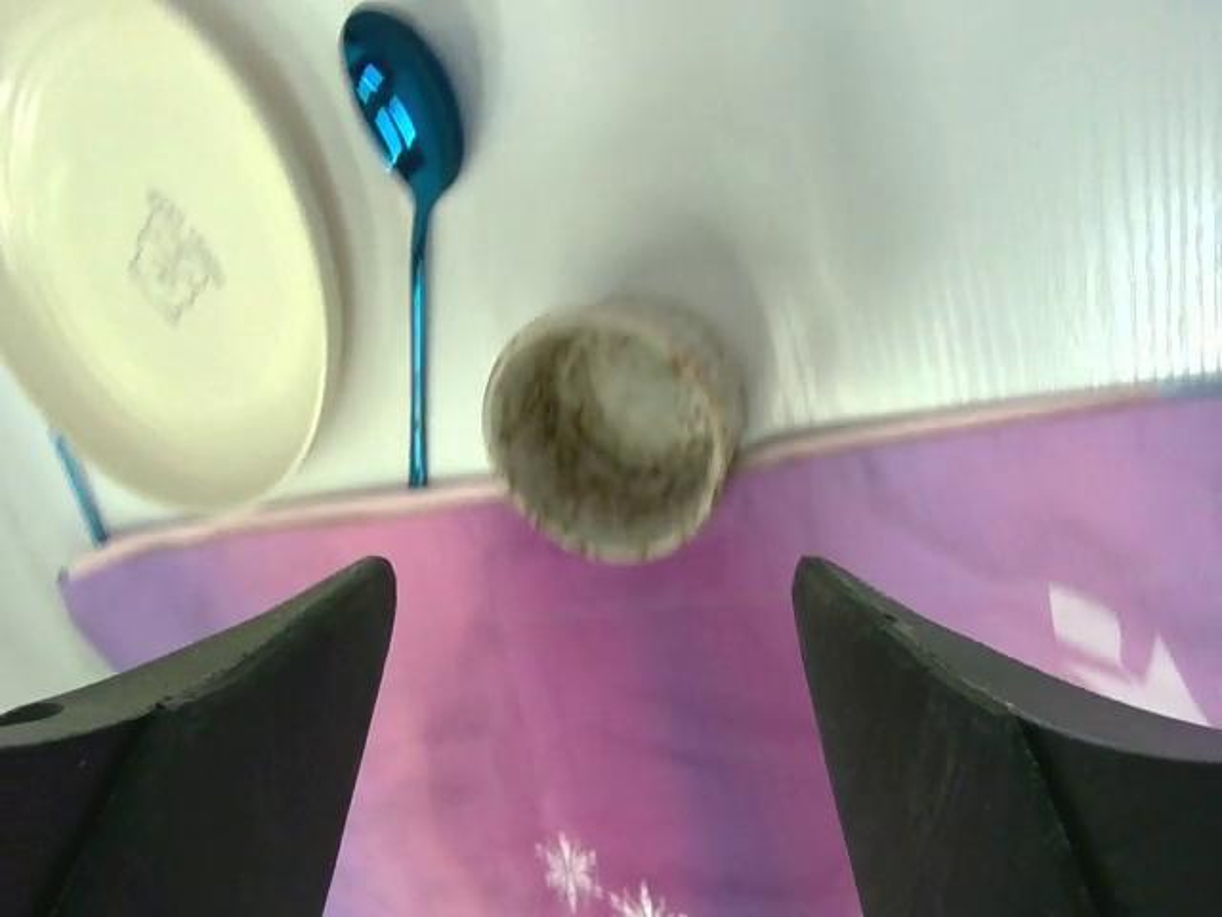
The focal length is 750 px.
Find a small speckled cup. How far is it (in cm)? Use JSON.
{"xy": [613, 400], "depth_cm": 23.4}
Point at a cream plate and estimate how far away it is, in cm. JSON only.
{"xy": [172, 300], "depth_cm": 29.9}
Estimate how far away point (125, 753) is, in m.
0.065
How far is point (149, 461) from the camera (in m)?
0.335
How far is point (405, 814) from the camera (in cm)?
36.8
